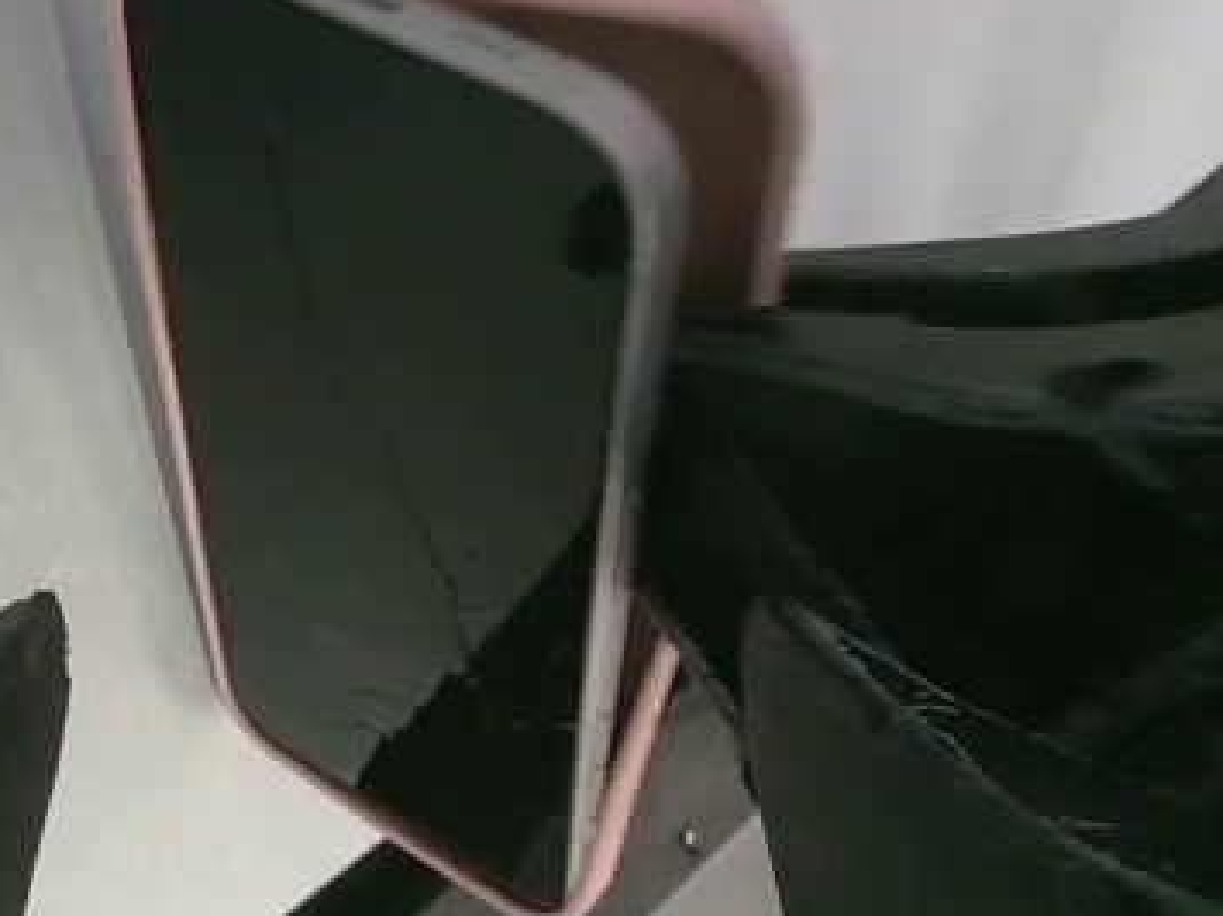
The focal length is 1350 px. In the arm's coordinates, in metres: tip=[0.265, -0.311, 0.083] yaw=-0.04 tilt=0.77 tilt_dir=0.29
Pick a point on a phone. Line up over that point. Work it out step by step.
Phone: at (387, 390)
Where the gripper would land: (30, 348)
Gap right in the image ~ 0.019 m
Gap up in the image ~ 0.013 m (as if seen from straight overhead; perspective puts the point's pixel below the landing spot)
Image right, in the arm's axes = (cos(yaw), sin(yaw)) = (cos(-0.04), sin(-0.04)) = (0.999, -0.040)
Image up, in the arm's axes = (-sin(yaw), cos(yaw)) = (0.040, 0.999)
Move = gap right * image right + gap up * image up = 0.019 * (0.999, -0.040) + 0.013 * (0.040, 0.999) = (0.020, 0.012) m
Goal = tip + move = (0.265, -0.311) + (0.020, 0.012) = (0.285, -0.299) m
Length of the move = sqrt(0.020**2 + 0.012**2) = 0.023 m
Lined up already (within 0.02 m)? 0.023 >= 0.02, so no
